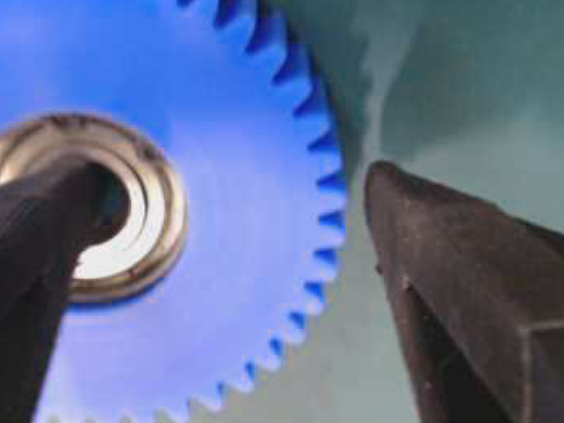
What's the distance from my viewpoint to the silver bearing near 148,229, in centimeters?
Roughly 16.5 centimetres
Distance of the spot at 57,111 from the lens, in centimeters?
Roughly 15.3 centimetres
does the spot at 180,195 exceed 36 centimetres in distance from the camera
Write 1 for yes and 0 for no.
0
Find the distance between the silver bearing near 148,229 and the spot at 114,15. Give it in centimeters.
Roughly 3.5 centimetres
